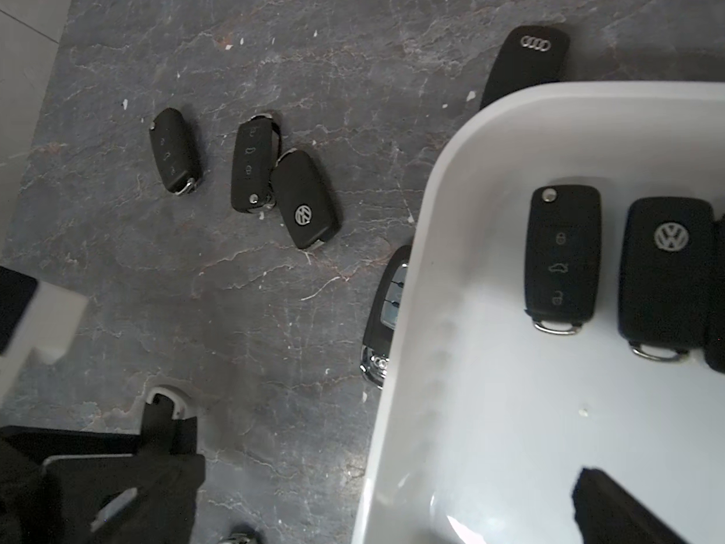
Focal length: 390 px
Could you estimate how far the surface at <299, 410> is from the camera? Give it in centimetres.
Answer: From the lens, the surface at <299, 410> is about 26.6 centimetres away.
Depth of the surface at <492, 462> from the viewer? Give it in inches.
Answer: The z-distance from the camera to the surface at <492, 462> is 8.1 inches.
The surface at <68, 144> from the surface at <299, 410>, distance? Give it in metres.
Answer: Straight-line distance, the surface at <68, 144> to the surface at <299, 410>: 0.375 metres.
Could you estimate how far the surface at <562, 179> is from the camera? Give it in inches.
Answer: The estimated depth of the surface at <562, 179> from the camera is 7.8 inches.
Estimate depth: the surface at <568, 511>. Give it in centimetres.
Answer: In camera coordinates, the surface at <568, 511> has a depth of 18.7 centimetres.
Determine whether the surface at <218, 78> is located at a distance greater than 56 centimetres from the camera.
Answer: no
